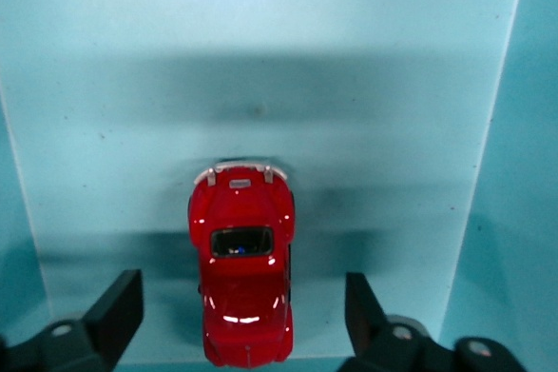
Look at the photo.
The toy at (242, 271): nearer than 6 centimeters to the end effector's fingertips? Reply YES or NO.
YES
